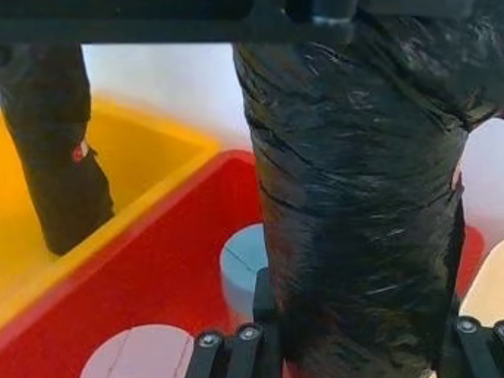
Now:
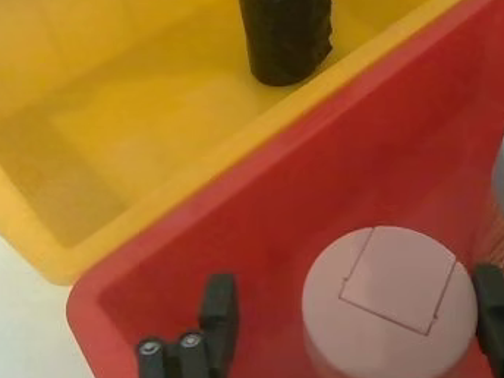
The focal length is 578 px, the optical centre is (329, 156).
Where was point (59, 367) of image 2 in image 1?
out of view
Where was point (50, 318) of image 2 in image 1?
out of view
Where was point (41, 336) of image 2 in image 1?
out of view
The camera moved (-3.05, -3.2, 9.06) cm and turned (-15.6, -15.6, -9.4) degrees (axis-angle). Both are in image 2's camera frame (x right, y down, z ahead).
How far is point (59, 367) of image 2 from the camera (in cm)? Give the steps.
Match in image 1: out of view, so can't triangulate
Depth by eye ≈ 26.4 cm
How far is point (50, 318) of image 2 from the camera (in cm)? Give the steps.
Match in image 1: out of view, so can't triangulate
Depth by eye ≈ 27.8 cm
